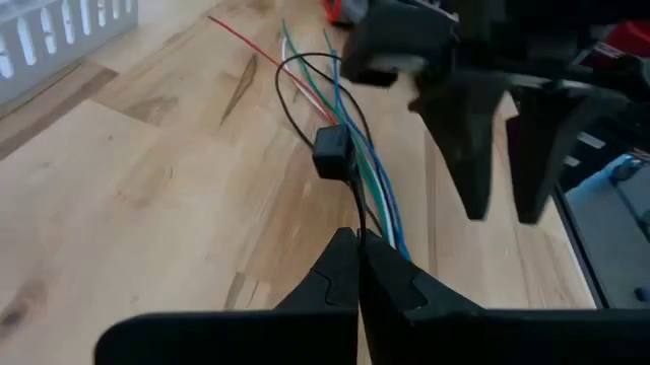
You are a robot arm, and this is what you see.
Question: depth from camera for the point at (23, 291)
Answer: 12.1 cm.

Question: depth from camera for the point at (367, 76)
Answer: 19.0 cm.

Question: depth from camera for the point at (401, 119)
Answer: 30.1 cm.

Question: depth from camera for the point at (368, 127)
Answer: 27.3 cm.

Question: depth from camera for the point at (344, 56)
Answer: 19.0 cm.

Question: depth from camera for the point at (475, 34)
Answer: 16.5 cm.

